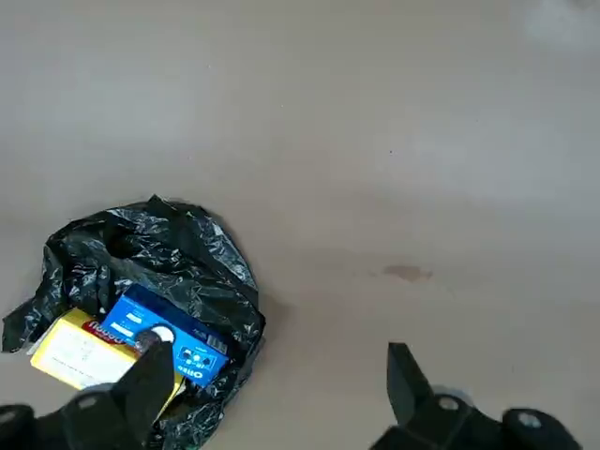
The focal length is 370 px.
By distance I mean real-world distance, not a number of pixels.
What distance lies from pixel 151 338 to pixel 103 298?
102 mm

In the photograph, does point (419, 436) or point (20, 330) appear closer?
point (419, 436)

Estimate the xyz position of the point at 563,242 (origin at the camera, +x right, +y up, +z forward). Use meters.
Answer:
(0.440, -0.020, 0.605)

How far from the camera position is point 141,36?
1.577 feet

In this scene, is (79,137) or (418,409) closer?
(418,409)

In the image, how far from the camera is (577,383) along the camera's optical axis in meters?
0.666

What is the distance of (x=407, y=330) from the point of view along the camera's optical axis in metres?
0.608

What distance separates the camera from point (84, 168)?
507 millimetres

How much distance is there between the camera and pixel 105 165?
50.9 cm

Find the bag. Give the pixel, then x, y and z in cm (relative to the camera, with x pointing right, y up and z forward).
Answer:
(183, 258), at (-15.1, -3.6, 46.5)

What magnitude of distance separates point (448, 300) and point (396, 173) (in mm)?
233

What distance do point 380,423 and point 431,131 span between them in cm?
50.3

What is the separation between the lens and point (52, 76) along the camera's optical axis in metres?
0.480

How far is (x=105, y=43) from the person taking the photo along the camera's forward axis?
18.83 inches

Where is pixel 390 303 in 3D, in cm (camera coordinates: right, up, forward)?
(14.5, -12.0, 59.5)

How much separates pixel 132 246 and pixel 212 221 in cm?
10.9

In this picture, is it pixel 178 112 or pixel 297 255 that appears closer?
pixel 178 112

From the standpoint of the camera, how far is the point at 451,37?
521 millimetres
